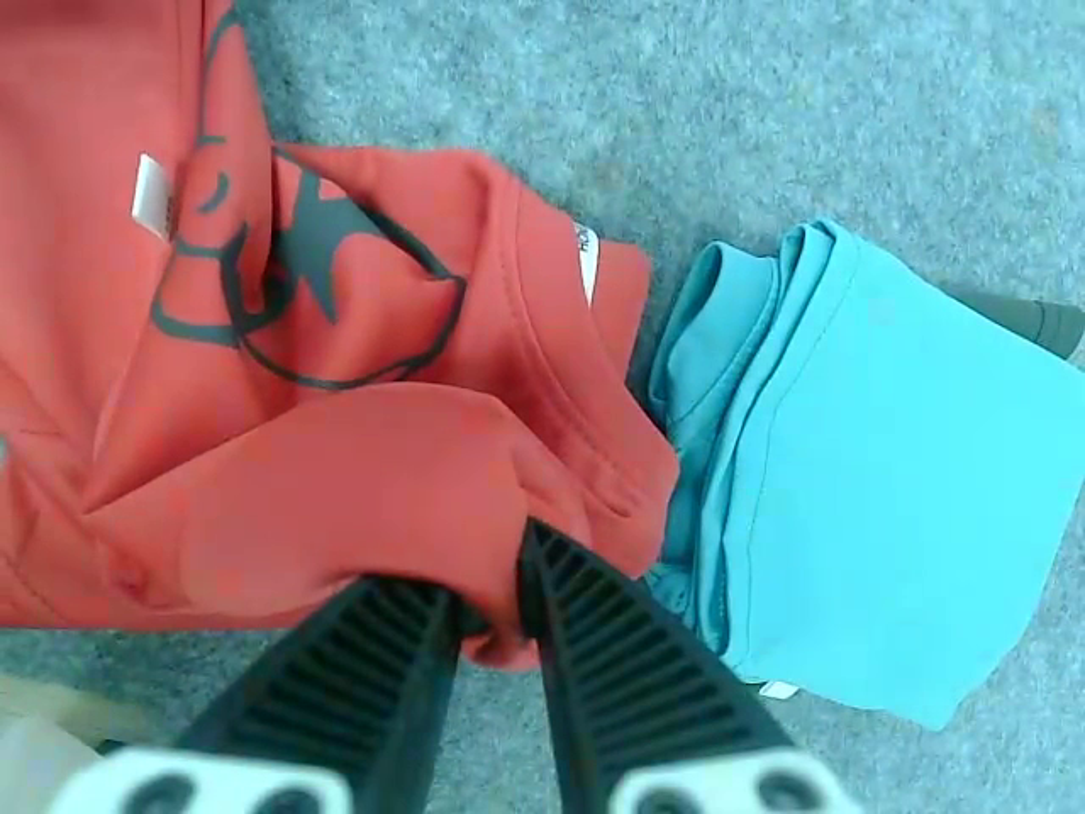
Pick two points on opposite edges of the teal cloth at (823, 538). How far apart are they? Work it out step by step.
True size ~ 14.0 cm
Edge pixels: (770, 679), (921, 280)
Size in the image = sqrt((921 - 770)**2 + (679 - 280)**2) = 427 px
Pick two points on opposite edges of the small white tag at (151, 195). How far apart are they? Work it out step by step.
True size ~ 1.6 cm
Edge pixels: (151, 158), (151, 231)
Size in the image = 231 - 158 = 73 px
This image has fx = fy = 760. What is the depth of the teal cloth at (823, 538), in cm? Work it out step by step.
Depth = focal length * true size / size in the image = 760 * 14.0 / 427 = 24.9 cm
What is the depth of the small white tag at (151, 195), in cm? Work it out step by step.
Depth = focal length * true size / size in the image = 760 * 1.6 / 73 = 16.7 cm
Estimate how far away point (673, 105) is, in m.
0.260
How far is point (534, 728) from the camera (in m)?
0.256
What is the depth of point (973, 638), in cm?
28.6
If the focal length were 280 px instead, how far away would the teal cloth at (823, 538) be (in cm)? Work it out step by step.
Depth = focal length * true size / size in the image = 280 * 14.0 / 427 = 9.2 cm
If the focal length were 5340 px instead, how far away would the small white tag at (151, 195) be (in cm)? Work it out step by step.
Depth = focal length * true size / size in the image = 5340 * 1.6 / 73 = 117.0 cm
